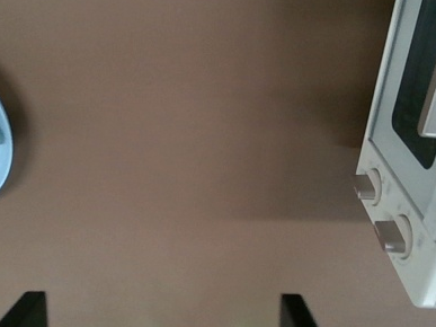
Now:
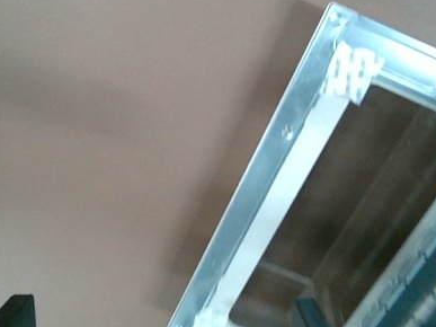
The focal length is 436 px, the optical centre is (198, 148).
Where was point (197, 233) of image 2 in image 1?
[214, 50]
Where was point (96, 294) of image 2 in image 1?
[155, 136]
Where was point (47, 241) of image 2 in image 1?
[102, 105]
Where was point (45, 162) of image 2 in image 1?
[76, 36]
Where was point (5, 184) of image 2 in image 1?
[53, 68]
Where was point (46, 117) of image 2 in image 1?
out of view
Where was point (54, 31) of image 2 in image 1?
out of view
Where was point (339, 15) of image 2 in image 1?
out of view
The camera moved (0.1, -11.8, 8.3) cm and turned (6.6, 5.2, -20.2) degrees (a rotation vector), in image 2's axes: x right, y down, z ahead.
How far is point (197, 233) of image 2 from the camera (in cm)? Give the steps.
Match in image 1: (214, 50)
Lens distortion: small
With the camera's turn undone = (214, 50) rotated by (-6.6, -5.2, 20.2) degrees = (199, 105)
Shift in y = 105 − 233 = -128 px
Pixels from centre = 105 − 148 = -43 px
Depth = (focal length × move down − pixels from centre × move ahead) / shift = (436 × (-11.8) − (-43) × 8.3) / (-128) = (-5144.8 − (-356.9)) / (-128) = -4787.9 / (-128) = 37.4 cm
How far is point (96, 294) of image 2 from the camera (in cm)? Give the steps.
Match in image 1: (155, 136)
Lens distortion: small
With the camera's turn undone = (155, 136) rotated by (-6.6, -5.2, 20.2) degrees = (113, 164)
Shift in y = 164 − 294 = -130 px
Pixels from centre = 164 − 148 = 16 px
Depth = (focal length × move down − pixels from centre × move ahead) / shift = (436 × (-11.8) − 16 × 8.3) / (-130) = (-5144.8 − 132.8) / (-130) = -5277.6 / (-130) = 40.6 cm
